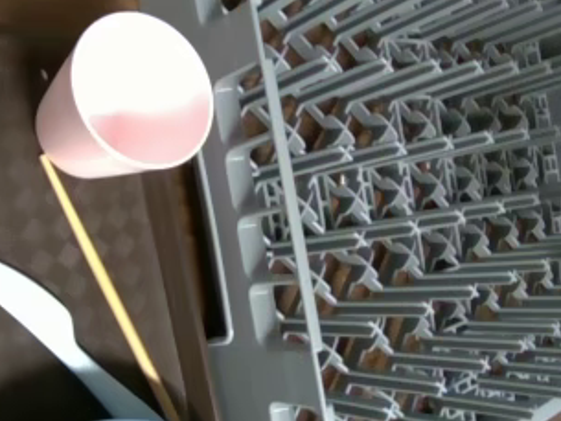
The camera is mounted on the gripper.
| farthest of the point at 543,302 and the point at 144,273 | the point at 543,302 |
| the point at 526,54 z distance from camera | 26.1 inches |
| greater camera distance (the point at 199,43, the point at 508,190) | the point at 508,190 |
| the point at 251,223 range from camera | 13.6 inches |
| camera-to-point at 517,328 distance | 20.9 inches |
